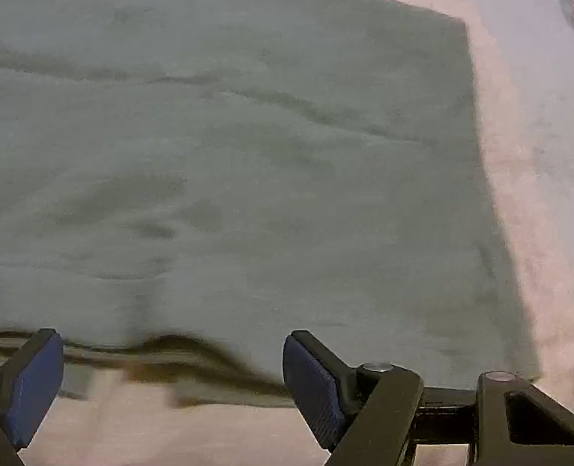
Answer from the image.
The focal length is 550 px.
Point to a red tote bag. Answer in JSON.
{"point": null}

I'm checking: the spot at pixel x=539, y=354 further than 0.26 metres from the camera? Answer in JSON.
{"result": true}

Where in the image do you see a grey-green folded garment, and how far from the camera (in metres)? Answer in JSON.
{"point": [166, 169], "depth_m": 0.32}

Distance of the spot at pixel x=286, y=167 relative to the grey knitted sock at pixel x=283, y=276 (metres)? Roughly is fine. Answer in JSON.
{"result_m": null}

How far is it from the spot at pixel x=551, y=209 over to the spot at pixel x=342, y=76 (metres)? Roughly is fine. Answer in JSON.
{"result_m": 0.23}

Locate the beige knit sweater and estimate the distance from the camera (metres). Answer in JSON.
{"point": null, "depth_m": null}

